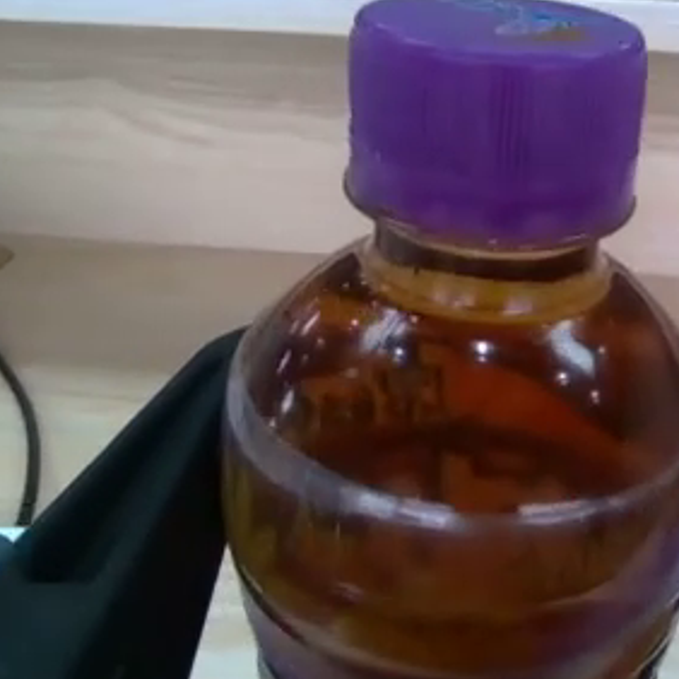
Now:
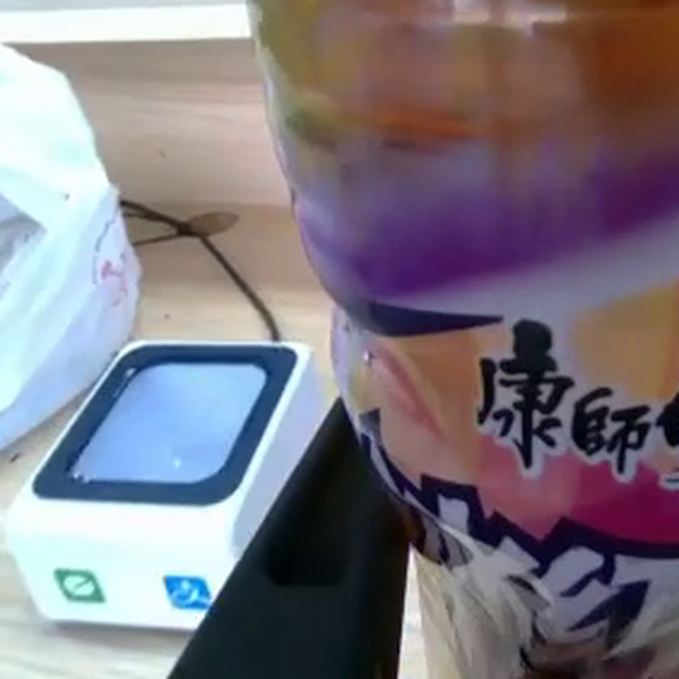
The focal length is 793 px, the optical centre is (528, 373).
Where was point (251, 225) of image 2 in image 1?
[32, 266]
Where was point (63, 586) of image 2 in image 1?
out of view
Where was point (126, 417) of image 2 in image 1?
out of view
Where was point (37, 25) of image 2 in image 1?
out of view
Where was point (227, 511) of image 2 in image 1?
out of view
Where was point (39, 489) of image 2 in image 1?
out of view
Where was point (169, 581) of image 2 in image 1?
out of view
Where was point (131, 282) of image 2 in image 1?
out of view
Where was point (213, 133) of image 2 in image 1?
out of view
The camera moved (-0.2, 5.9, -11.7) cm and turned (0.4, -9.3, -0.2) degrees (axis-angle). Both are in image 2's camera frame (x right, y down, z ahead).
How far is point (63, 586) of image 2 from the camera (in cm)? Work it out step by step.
Same point in image 1: out of view, so can't triangulate
Depth ≈ 31.0 cm
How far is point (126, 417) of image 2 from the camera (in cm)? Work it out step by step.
Same point in image 1: out of view, so can't triangulate
Depth ≈ 34.3 cm
